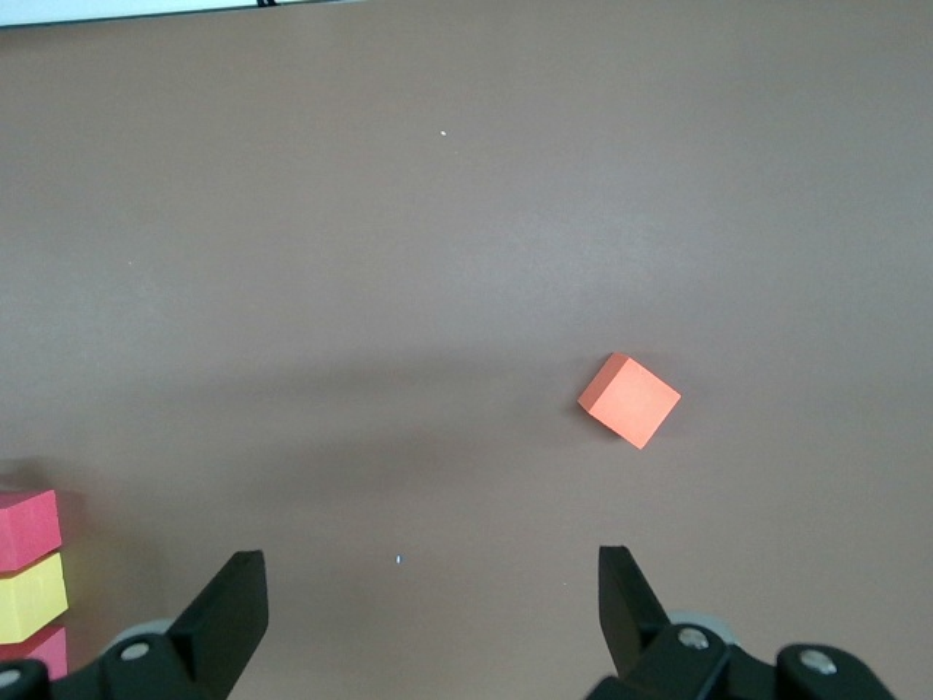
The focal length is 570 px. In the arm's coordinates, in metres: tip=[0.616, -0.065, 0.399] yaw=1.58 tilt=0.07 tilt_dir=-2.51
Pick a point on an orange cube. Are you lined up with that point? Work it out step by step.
Orange cube: at (623, 397)
Where the gripper would land: (472, 388)
Offset right in the image: about 0.136 m
Offset up in the image: about -0.002 m
Image right, in the arm's axes = (cos(yaw), sin(yaw)) = (cos(1.58), sin(1.58)) = (-0.009, 1.000)
Image up, in the arm's axes = (-sin(yaw), cos(yaw)) = (-1.000, -0.009)
Move = offset right * image right + offset up * image up = 0.136 * (-0.009, 1.000) + (-0.002) * (-1.000, -0.009) = (0.001, 0.136) m
New position = tip + move = (0.616, -0.065) + (0.001, 0.136) = (0.617, 0.071) m
Length of the move = sqrt(0.001^2 + 0.136^2) = 0.136 m
Lined up (within 0.02 m)? 0.136 >= 0.02, so no
